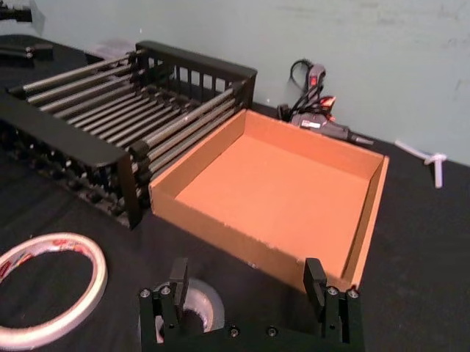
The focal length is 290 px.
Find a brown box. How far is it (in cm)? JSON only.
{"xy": [272, 191], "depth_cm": 34.4}
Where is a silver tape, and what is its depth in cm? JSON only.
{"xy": [203, 302], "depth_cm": 21.9}
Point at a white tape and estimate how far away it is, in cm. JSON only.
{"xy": [96, 279], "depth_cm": 23.0}
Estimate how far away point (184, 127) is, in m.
0.329
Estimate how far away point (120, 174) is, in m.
0.238
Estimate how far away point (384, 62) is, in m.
0.397
